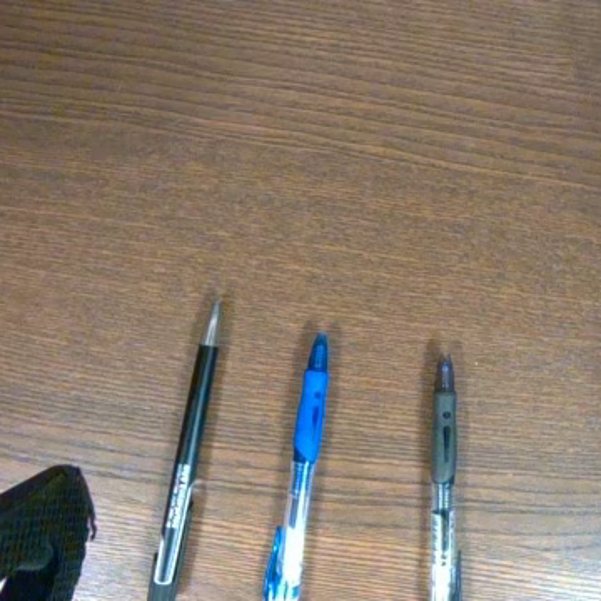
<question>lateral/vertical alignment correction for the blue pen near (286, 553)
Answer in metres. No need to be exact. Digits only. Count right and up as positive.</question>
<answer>(-0.03, -0.14)</answer>
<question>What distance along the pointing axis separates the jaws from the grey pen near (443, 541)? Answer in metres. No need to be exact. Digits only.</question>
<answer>0.10</answer>
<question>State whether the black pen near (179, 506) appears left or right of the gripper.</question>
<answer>left</answer>
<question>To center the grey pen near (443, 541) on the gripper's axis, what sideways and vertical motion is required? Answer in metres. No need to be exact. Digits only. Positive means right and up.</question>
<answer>(0.04, -0.13)</answer>
